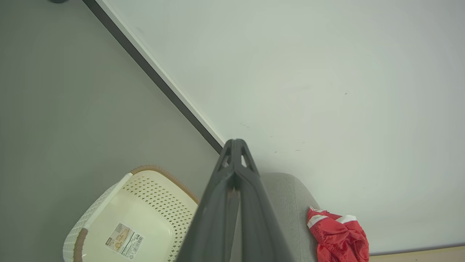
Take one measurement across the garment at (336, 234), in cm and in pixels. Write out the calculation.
Real size ~ 16.3 cm
Opposite edges: (312, 234), (365, 234)
Size in pixels = 365 - 312 = 53 px
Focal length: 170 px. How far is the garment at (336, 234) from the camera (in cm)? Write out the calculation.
Distance = focal length * real size / size in pixels = 170 * 16.3 / 53 = 52.3 cm
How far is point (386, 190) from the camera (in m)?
0.822
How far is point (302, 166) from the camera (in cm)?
80.2
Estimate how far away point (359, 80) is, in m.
0.539
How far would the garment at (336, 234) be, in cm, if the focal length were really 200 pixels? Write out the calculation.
Distance = focal length * real size / size in pixels = 200 * 16.3 / 53 = 61.5 cm
